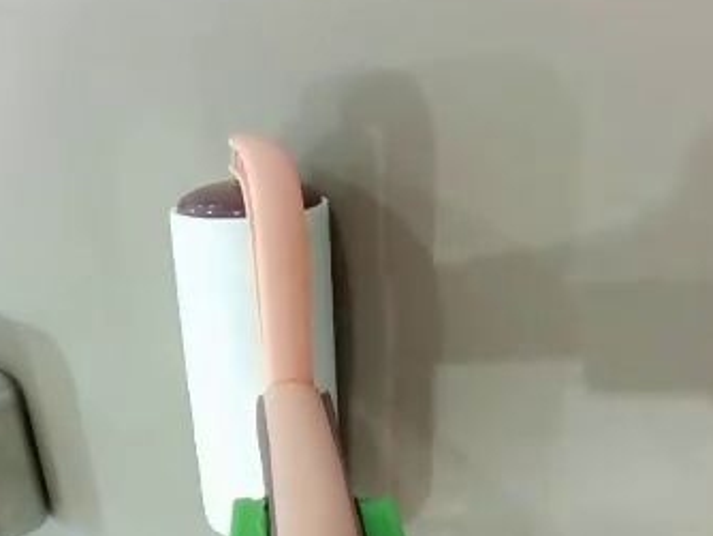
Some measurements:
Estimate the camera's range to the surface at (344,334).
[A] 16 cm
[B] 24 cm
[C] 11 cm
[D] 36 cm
[B] 24 cm
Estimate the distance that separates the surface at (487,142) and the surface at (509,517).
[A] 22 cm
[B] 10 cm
[B] 10 cm
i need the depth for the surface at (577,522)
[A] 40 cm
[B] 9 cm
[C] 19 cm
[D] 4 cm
[C] 19 cm
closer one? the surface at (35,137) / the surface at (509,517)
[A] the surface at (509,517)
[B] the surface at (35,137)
[A] the surface at (509,517)
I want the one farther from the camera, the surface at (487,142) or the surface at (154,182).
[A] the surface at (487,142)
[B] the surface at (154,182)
[B] the surface at (154,182)
